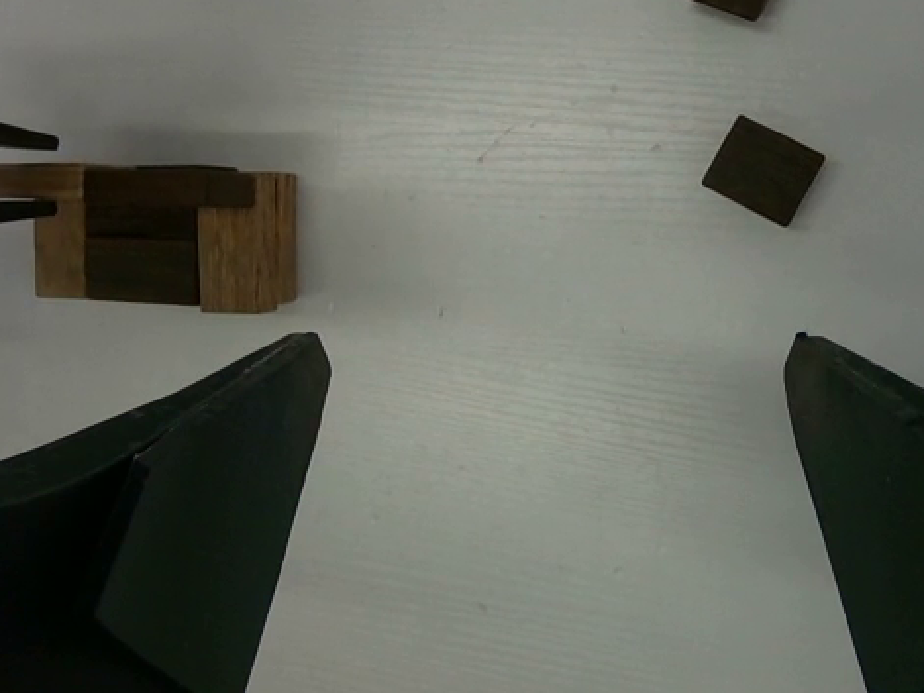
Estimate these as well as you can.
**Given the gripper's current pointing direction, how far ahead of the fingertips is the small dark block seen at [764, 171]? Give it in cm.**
12.3

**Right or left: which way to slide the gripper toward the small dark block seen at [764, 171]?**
right

